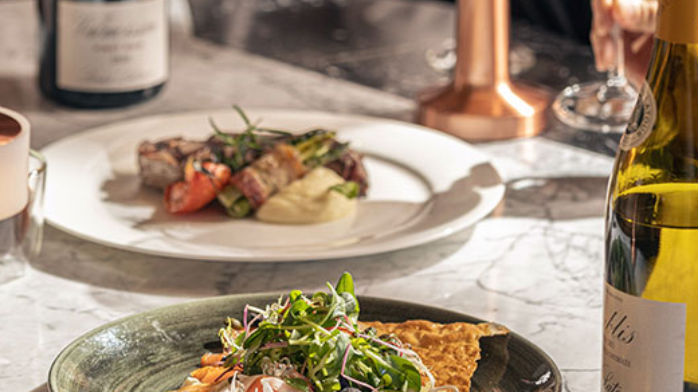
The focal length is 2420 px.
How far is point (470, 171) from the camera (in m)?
1.570
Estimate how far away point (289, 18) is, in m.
1.956
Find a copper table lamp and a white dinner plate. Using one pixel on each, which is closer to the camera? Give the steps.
Copper table lamp: pixel (483, 3), depth ≈ 171.9 cm
White dinner plate: pixel (379, 222), depth ≈ 151.1 cm
Depths: 151.1 < 171.9
Answer: white dinner plate
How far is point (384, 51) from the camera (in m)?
1.882
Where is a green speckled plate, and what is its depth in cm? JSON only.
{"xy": [185, 333], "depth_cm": 130.8}
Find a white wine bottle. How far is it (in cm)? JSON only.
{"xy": [678, 242], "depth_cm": 122.1}
